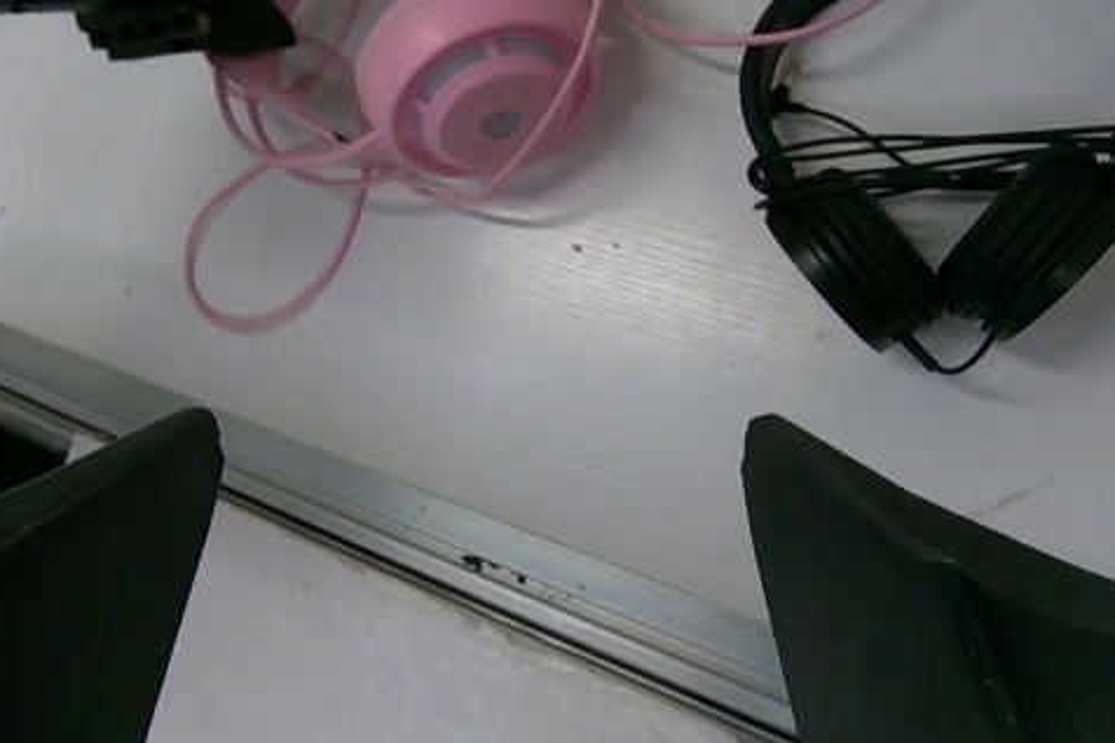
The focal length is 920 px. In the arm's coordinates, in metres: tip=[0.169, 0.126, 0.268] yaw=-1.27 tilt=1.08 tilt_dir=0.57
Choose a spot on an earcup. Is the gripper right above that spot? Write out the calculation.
Earcup: pixel (462, 66)
Going straight down, the gripper lands at: (784, 438)
Offset right in the image ≈ -0.102 m
Offset up in the image ≈ 0.146 m
Image right, in the arm's axes = (cos(yaw), sin(yaw)) = (cos(-1.27), sin(-1.27)) = (0.296, -0.955)
Image up, in the arm's axes = (-sin(yaw), cos(yaw)) = (0.955, 0.296)
Move = offset right · image right + offset up · image up = -0.102 · (0.296, -0.955) + 0.146 · (0.955, 0.296) = (0.109, 0.141) m
New position = tip + move = (0.169, 0.126) + (0.109, 0.141) = (0.278, 0.267) m
Distance to move = √(0.109² + 0.141²) = 0.178 m
Lined up (within 0.02 m)? 0.178 ≥ 0.02, so no
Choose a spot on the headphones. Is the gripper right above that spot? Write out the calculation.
Headphones: pixel (1066, 188)
Going straight down, the gripper lands at: (784, 438)
Offset right in the image ≈ 0.102 m
Offset up in the image ≈ 0.077 m
Image right, in the arm's axes = (cos(yaw), sin(yaw)) = (cos(-1.27), sin(-1.27)) = (0.296, -0.955)
Image up, in the arm's axes = (-sin(yaw), cos(yaw)) = (0.955, 0.296)
Move = offset right · image right + offset up · image up = 0.102 · (0.296, -0.955) + 0.077 · (0.955, 0.296) = (0.104, -0.075) m
New position = tip + move = (0.169, 0.126) + (0.104, -0.075) = (0.273, 0.051) m
Distance to move = √(0.104² + (-0.075)²) = 0.128 m
Lined up (within 0.02 m)? 0.128 ≥ 0.02, so no
